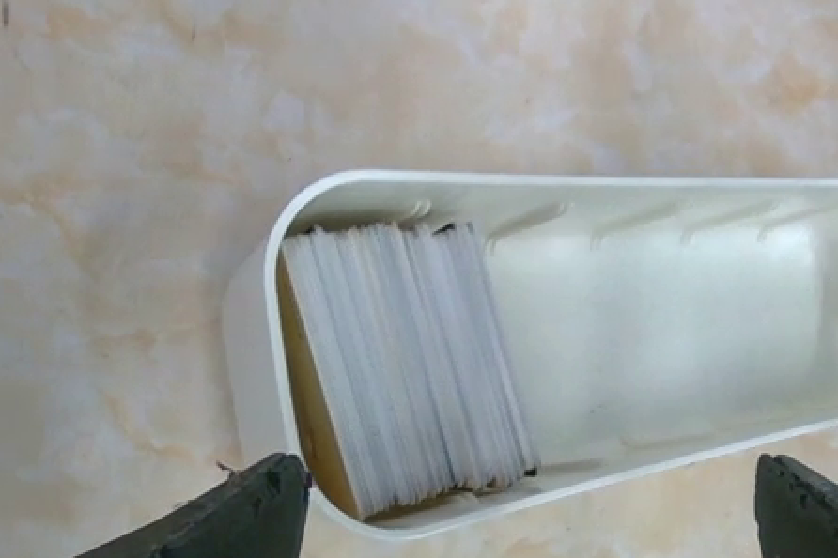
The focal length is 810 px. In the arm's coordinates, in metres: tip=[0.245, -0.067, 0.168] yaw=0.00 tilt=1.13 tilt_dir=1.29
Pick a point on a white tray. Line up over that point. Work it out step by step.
White tray: pixel (699, 341)
Where the gripper would land: (351, 488)
Error right in the picture ~ 0.190 m
Error up in the picture ~ 0.077 m
Picture right, in the arm's axes = (cos(yaw), sin(yaw)) = (cos(0.00), sin(0.00)) = (1.000, 0.000)
Picture up, in the arm's axes = (-sin(yaw), cos(yaw)) = (0.000, 1.000)
Move = error right * picture right + error up * picture up = 0.190 * (1.000, 0.000) + 0.077 * (0.000, 1.000) = (0.190, 0.077) m
New position = tip + move = (0.245, -0.067) + (0.190, 0.077) = (0.435, 0.010) m
Length of the move = sqrt(0.190**2 + 0.077**2) = 0.205 m
Lined up before moving (within 0.02 m)? 0.205 >= 0.02, so no
